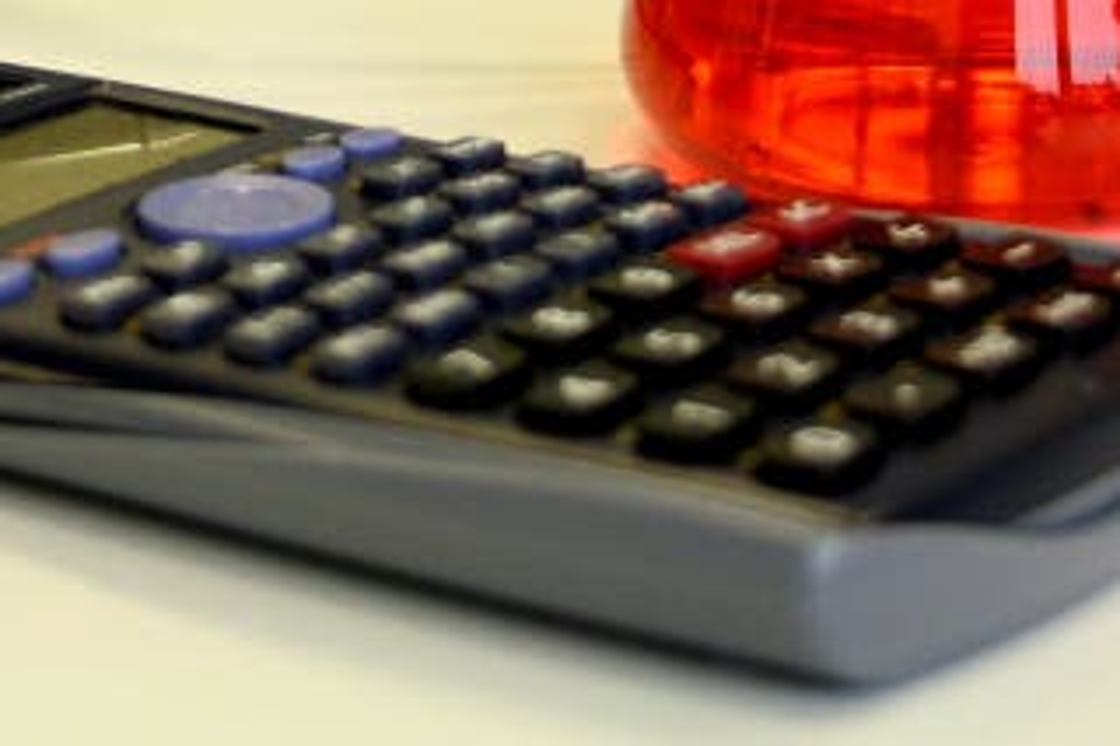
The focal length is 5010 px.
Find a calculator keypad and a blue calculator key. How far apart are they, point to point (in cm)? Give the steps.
Calculator keypad: at (610, 309), depth ≈ 42.7 cm
Blue calculator key: at (236, 208), depth ≈ 45.2 cm
Offset across the image ≈ 3.4 cm
Depth offset = 45.2 − 42.7 = 2.5 cm
Total distance = √(offset across the image² + depth offset²) = √(3.4² + 2.5²) = 4.2 cm
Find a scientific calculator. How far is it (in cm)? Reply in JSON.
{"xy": [428, 355], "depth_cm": 42.0}
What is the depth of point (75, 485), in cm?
42.4
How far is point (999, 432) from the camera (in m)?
0.406
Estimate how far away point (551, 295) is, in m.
0.433
